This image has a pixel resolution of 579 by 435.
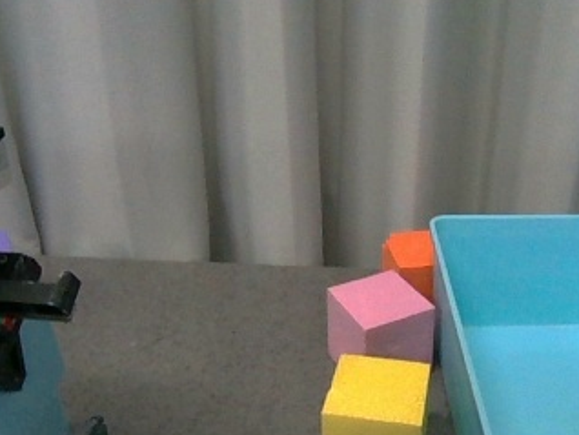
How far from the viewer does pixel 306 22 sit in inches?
24.26

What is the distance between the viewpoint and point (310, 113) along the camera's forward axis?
65.1 centimetres

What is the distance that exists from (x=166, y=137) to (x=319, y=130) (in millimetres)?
139

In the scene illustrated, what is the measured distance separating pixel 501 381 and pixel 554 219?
0.441ft

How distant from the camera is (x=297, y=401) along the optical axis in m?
0.521

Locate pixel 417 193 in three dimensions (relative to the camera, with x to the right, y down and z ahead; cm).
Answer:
(12.0, -2.2, 67.5)

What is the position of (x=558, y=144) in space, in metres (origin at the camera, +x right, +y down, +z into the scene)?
(0.239, -0.065, 0.637)

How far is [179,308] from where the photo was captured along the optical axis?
64.1 cm

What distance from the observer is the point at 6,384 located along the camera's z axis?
32.4cm

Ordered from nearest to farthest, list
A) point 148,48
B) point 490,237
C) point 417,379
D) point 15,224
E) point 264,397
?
point 417,379, point 264,397, point 490,237, point 148,48, point 15,224

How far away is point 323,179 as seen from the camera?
2.308ft

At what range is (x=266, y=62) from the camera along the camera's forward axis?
0.628 metres

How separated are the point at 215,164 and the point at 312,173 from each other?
0.096 metres

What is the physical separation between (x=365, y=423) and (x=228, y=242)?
35.9cm

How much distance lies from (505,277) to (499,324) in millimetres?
45

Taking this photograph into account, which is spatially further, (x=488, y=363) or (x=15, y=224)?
(x=15, y=224)

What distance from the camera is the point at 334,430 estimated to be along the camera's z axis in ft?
1.383

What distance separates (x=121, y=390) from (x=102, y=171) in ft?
0.752

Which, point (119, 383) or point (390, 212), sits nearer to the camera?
point (119, 383)

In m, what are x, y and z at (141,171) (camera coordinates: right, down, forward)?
(-0.134, -0.040, 0.674)

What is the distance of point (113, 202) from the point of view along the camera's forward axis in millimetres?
700

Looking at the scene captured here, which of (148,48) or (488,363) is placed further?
(148,48)

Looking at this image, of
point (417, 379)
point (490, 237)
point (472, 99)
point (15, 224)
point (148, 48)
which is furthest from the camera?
point (15, 224)
